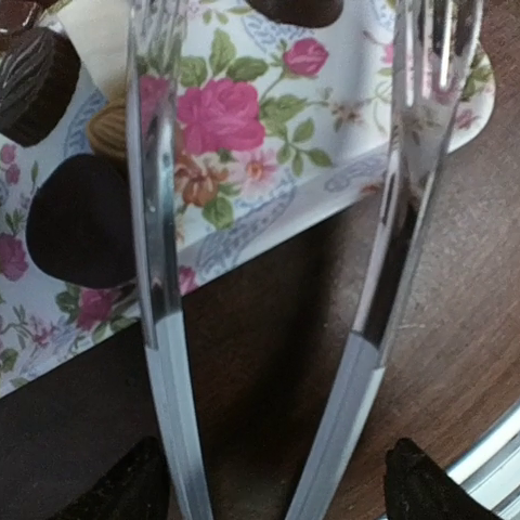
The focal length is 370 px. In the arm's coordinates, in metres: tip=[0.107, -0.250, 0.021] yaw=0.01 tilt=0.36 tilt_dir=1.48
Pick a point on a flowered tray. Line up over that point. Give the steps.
Flowered tray: at (283, 107)
Spot straight below the gripper: (274, 435)
Offset right in the image ≈ 0.002 m
Offset up in the image ≈ 0.097 m
Image right, in the arm's axes = (cos(yaw), sin(yaw)) = (cos(0.01), sin(0.01)) = (1.000, 0.010)
Image up, in the arm's axes = (-sin(yaw), cos(yaw)) = (-0.010, 1.000)
Move = offset right × image right + offset up × image up = 0.002 × (1.000, 0.010) + 0.097 × (-0.010, 1.000) = (0.001, 0.097) m
New position = tip + move = (0.107, -0.250) + (0.001, 0.097) = (0.108, -0.153) m
Distance to move = √(0.001² + 0.097²) = 0.097 m
Lined up already (within 0.02 m)? 0.097 ≥ 0.02, so no
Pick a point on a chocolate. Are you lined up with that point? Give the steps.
Chocolate: at (36, 80)
Spot straight below the gripper: (274, 435)
Offset right in the image ≈ -0.067 m
Offset up in the image ≈ 0.106 m
Image right, in the arm's axes = (cos(yaw), sin(yaw)) = (cos(0.01), sin(0.01)) = (1.000, 0.010)
Image up, in the arm's axes = (-sin(yaw), cos(yaw)) = (-0.010, 1.000)
Move = offset right × image right + offset up × image up = -0.067 × (1.000, 0.010) + 0.106 × (-0.010, 1.000) = (-0.068, 0.105) m
New position = tip + move = (0.107, -0.250) + (-0.068, 0.105) = (0.039, -0.145) m
Distance to move = √((-0.068)² + 0.105²) = 0.125 m
Lined up (within 0.02 m)? 0.125 ≥ 0.02, so no
